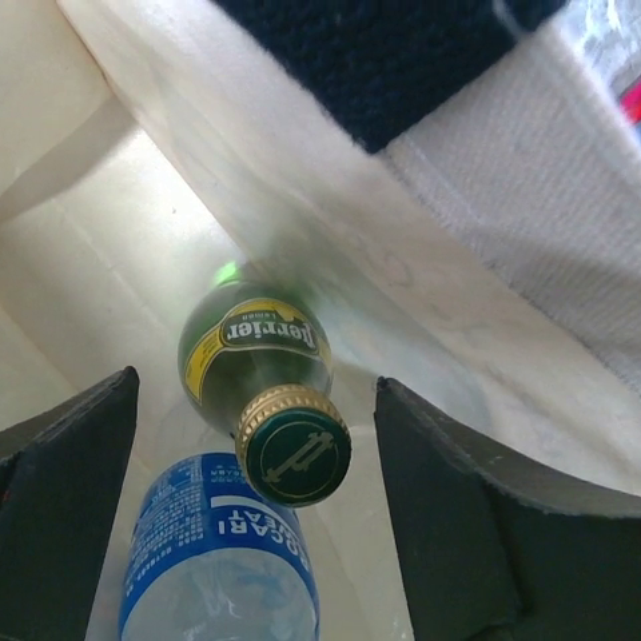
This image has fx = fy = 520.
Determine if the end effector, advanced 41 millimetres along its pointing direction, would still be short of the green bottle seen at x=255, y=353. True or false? false
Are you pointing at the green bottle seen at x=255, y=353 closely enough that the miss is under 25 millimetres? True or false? true
